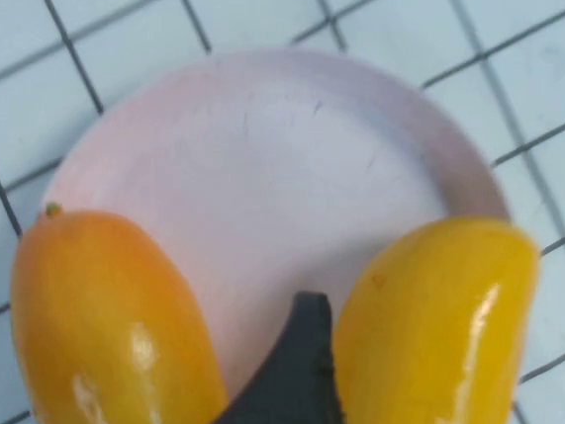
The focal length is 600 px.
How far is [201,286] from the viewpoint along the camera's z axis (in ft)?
0.784

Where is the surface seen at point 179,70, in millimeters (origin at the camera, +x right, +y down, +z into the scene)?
(-39, -54, 227)

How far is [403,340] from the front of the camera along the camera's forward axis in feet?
0.590

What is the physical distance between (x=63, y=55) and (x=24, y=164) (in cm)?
4.7

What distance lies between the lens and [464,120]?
239 millimetres

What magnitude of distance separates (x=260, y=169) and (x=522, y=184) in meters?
0.104

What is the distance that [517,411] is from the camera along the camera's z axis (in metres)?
0.234

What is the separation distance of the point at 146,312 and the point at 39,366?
0.110 feet

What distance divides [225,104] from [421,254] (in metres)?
0.101

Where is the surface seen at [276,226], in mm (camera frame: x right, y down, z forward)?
(-2, 6, 239)

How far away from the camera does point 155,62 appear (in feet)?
0.804

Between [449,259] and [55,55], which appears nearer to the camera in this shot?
[449,259]

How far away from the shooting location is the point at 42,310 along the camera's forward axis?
0.175 m

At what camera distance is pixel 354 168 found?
238 mm

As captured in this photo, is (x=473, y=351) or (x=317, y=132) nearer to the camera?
(x=473, y=351)

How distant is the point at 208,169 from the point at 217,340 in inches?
2.69

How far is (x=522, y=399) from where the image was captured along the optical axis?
234 mm

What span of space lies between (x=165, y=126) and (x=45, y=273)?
8.5cm

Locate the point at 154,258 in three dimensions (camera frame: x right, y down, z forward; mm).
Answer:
(-41, 15, 194)

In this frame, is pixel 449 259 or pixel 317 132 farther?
pixel 317 132

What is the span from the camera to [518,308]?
18.6 cm
